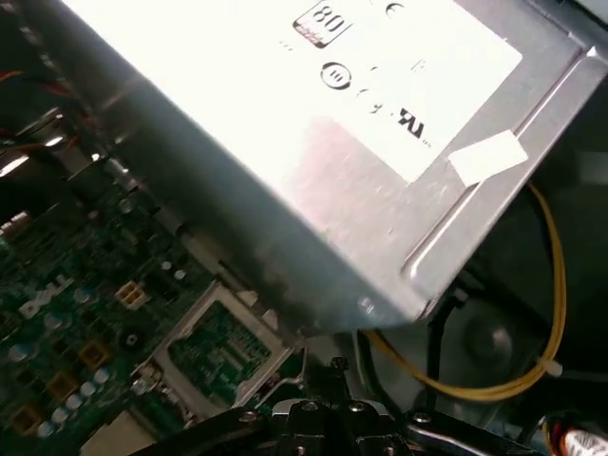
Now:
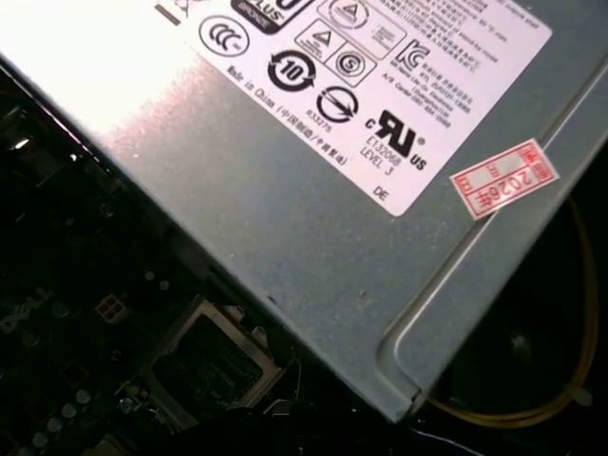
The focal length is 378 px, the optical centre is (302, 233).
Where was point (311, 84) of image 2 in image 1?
[348, 86]
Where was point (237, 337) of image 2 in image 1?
[248, 321]
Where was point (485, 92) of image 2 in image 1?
[476, 98]
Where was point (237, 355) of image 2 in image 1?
[244, 342]
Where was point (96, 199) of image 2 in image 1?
[116, 196]
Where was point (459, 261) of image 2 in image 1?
[457, 213]
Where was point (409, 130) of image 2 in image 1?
[420, 122]
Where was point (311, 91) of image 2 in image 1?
[349, 91]
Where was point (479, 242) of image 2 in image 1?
[471, 201]
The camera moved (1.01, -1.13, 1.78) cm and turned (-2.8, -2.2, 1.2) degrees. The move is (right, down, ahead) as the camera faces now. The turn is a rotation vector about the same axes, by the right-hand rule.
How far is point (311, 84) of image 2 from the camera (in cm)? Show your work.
Same point in image 1: (348, 86)
Lens distortion: small
Without the rotation = (348, 86) rotated by (2.8, 2.2, -1.2) degrees = (361, 62)
Disparity in x = 361 - 311 = 50 px
Pixels from centre = 361 - 302 = 59 px
Depth = (focal length * move right - pixels from centre * move ahead) / disparity = (378 * 1.01 - 59 * 1.78) / 50 = (381.78 - 105.02) / 50 = 276.76 / 50 = 5.5 cm
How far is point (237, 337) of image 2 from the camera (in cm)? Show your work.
Same point in image 1: (248, 321)
Lens distortion: small
Without the rotation = (248, 321) rotated by (2.8, 2.2, -1.2) degrees = (265, 302)
Disparity in y = 302 - 337 = -35 px
Pixels from centre = 302 - 233 = 69 px
Depth = (focal length * move down - pixels from centre * move ahead) / disparity = (378 * (-1.13) - 69 * 1.78) / (-35) = (-427.14 - 122.82) / (-35) = -549.96 / (-35) = 15.7 cm
